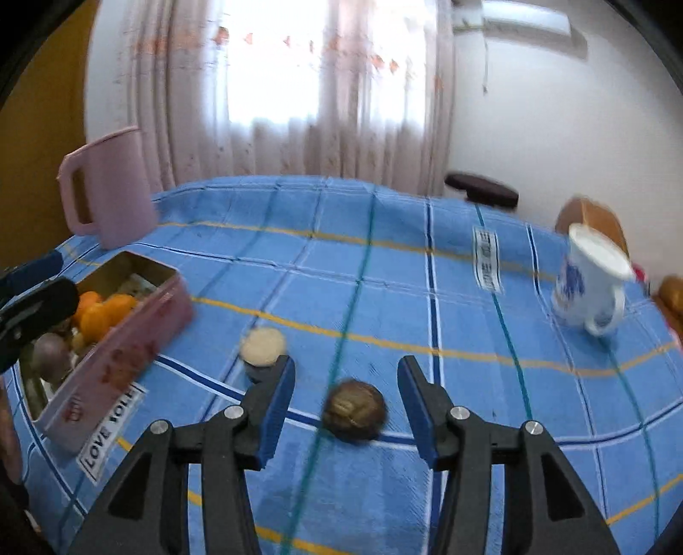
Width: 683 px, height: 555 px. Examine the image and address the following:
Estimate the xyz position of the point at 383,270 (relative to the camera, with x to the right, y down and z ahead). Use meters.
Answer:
(0.043, -0.026, 0.286)

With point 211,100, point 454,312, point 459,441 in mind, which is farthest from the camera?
point 211,100

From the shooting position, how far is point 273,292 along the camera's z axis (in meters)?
0.251

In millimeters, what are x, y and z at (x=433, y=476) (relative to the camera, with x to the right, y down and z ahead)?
(52, 106, 119)

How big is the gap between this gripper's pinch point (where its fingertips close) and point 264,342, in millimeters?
67

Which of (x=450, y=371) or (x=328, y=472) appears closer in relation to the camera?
(x=328, y=472)

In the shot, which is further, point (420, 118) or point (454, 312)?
point (420, 118)

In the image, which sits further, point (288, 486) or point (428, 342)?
point (428, 342)

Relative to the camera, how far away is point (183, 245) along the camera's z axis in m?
0.335

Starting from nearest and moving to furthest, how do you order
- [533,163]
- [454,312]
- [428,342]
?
[428,342] → [454,312] → [533,163]

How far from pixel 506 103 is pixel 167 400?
2.610 m

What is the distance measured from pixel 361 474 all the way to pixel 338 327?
12.1cm

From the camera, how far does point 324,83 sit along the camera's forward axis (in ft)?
3.352

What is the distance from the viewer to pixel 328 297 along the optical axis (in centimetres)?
25.0

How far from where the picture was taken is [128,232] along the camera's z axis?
0.344m

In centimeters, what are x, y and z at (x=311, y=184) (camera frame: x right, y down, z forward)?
(-4.9, -16.6, 37.0)

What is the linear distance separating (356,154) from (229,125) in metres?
0.794

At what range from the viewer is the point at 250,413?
0.074 metres

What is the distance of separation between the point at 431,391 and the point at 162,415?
0.578 ft

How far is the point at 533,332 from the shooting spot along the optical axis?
21.6 centimetres

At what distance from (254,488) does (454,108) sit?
104.83 inches

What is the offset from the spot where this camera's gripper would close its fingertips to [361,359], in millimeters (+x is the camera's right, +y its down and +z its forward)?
(12, 13, 63)

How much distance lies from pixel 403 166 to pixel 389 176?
18.8 centimetres

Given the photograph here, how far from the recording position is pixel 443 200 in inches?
13.28

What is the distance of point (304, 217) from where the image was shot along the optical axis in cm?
35.4

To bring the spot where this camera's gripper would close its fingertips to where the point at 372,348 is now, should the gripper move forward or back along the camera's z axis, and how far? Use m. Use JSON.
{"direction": "forward", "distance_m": 0.072}

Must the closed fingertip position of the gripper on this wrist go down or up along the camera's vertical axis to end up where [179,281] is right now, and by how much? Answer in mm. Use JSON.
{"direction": "up", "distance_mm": 48}
